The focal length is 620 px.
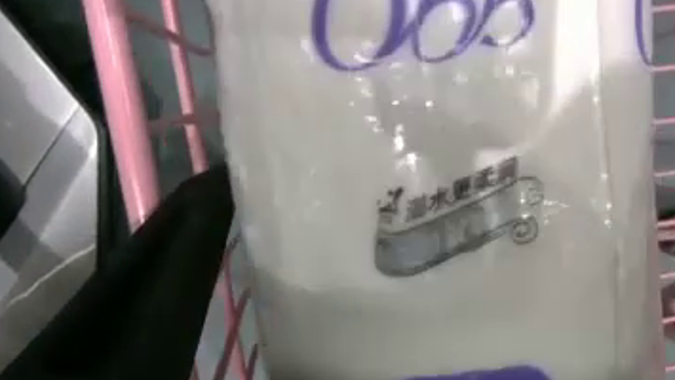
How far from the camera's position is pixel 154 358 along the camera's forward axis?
9.6 cm

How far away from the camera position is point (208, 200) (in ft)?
0.396

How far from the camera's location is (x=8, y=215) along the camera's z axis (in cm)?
60.2

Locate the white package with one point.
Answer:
(432,158)

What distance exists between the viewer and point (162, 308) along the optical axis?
100 millimetres

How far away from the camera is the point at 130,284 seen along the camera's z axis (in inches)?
4.06

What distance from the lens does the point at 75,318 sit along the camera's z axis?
0.095m

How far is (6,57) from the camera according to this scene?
577mm

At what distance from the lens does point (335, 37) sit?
0.082m
